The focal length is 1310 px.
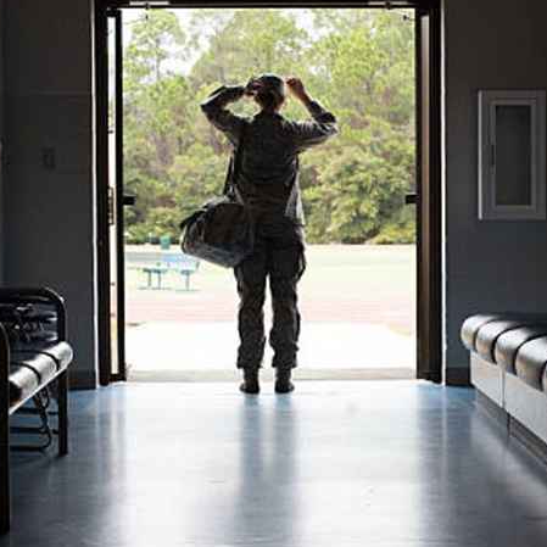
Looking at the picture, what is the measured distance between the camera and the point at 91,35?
7.76 meters

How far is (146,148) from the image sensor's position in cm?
970

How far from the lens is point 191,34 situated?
1001cm

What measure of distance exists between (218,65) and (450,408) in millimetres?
4499

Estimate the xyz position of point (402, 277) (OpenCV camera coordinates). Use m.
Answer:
(1.15, 0.03, 11.61)

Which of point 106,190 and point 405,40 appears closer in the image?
point 106,190

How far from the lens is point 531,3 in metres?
7.70

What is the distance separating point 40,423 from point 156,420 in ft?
1.81

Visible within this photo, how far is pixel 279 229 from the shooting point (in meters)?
7.50

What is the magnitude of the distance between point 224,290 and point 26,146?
436 cm

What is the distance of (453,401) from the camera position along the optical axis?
7015 mm

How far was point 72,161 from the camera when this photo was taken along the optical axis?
7771 millimetres

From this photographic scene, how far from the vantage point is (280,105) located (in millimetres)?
7644

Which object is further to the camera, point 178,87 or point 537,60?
point 178,87

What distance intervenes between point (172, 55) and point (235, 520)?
5.97 m

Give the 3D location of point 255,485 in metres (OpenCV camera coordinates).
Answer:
(-0.07, 0.77, 4.78)

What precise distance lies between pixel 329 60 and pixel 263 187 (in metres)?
3.13

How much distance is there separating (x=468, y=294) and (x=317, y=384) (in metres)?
1.05

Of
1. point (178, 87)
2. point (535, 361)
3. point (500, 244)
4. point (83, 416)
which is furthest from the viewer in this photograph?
point (178, 87)

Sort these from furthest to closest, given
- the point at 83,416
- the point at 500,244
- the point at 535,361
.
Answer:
the point at 500,244
the point at 83,416
the point at 535,361

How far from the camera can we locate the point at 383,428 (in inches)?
239

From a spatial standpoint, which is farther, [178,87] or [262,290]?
[178,87]

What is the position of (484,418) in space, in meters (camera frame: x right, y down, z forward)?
(1.03, 0.71, 6.39)
